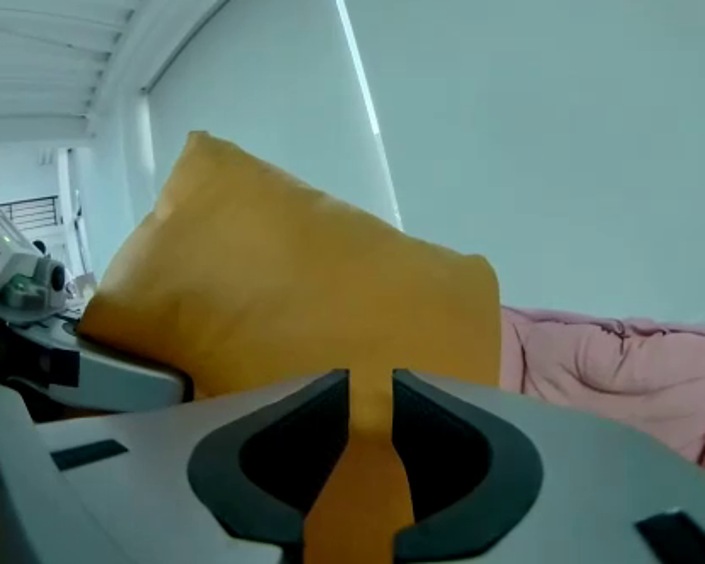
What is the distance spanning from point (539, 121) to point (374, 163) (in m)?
0.57

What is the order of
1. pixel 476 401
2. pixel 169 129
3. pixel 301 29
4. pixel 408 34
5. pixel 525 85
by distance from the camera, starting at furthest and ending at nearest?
pixel 169 129, pixel 301 29, pixel 408 34, pixel 525 85, pixel 476 401

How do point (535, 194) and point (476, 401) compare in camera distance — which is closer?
point (476, 401)

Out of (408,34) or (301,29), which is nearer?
(408,34)

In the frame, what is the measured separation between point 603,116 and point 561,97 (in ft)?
0.49

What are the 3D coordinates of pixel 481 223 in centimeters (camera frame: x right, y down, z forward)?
(40.6, -17.7, 72.7)

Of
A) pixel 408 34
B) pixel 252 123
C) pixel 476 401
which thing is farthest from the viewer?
pixel 252 123

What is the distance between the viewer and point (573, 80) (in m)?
0.45

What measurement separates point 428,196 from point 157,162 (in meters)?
1.86

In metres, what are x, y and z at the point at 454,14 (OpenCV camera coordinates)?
(0.318, -0.863, 0.519)

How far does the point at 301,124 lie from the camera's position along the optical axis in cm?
91.9

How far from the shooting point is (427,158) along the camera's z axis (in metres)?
0.74

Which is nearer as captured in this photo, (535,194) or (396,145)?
(535,194)

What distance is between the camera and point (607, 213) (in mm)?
544

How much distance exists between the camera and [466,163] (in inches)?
27.05

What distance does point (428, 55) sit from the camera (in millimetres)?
610

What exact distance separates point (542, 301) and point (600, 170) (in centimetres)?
45.7

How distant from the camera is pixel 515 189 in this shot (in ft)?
2.13

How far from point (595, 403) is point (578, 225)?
55.0 centimetres

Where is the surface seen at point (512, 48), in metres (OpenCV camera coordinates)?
(0.483, -0.704, 0.494)

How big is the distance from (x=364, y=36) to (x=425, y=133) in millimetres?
457

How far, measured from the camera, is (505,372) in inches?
18.56

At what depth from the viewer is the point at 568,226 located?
613 millimetres
